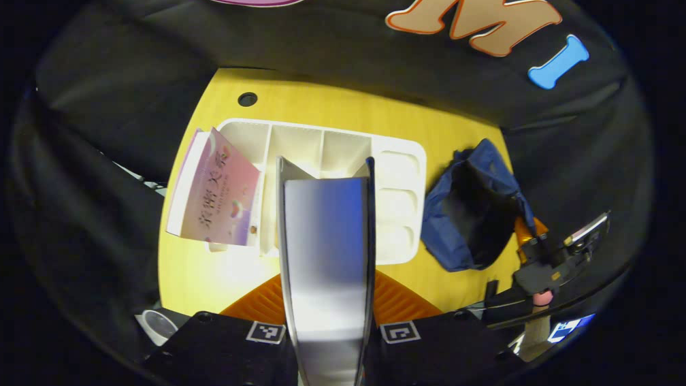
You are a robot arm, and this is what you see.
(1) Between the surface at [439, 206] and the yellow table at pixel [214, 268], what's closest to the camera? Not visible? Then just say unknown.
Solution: The yellow table at pixel [214, 268]
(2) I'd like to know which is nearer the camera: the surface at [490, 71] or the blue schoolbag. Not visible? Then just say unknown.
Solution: The surface at [490, 71]
